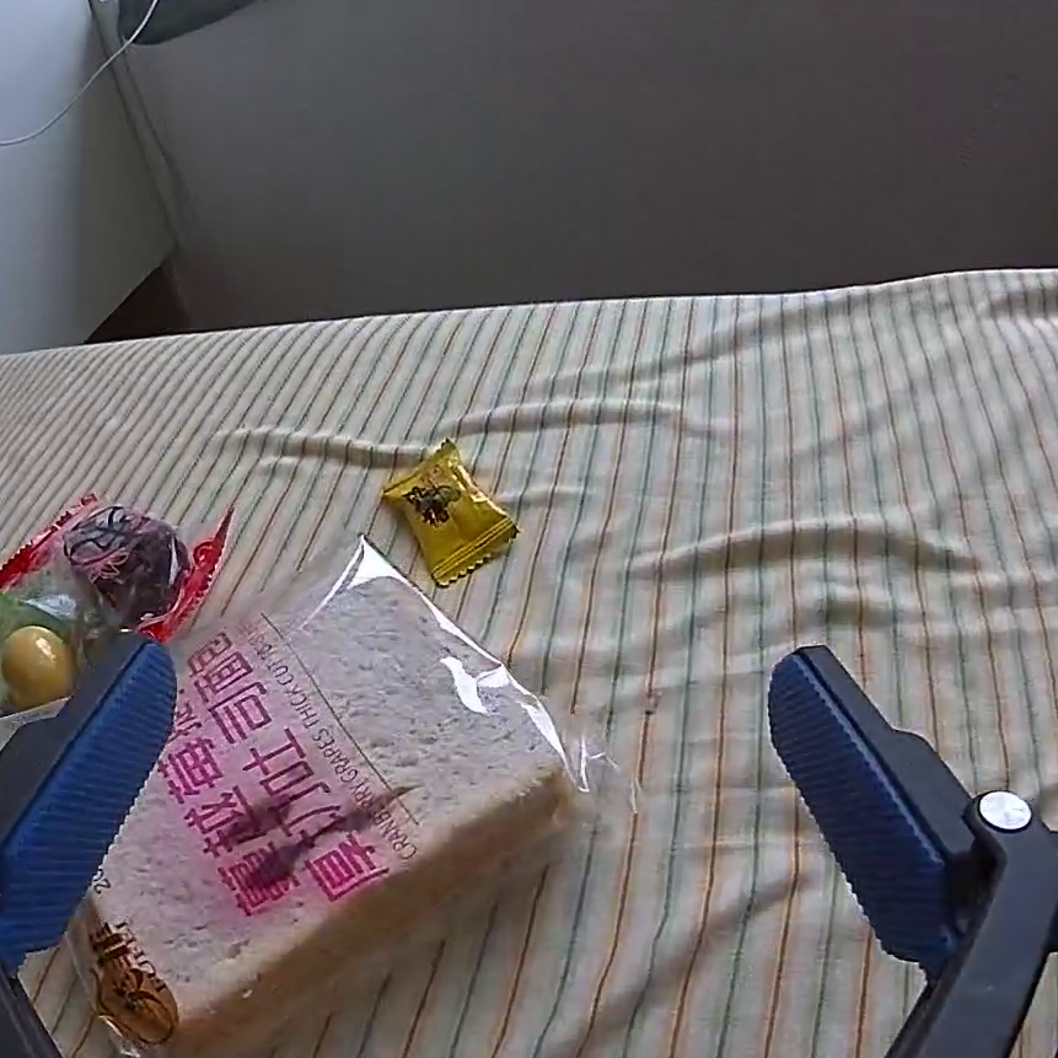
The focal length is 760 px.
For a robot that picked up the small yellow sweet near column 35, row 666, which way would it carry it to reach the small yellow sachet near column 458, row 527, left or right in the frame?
Right.

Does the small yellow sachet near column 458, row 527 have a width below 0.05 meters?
Yes.

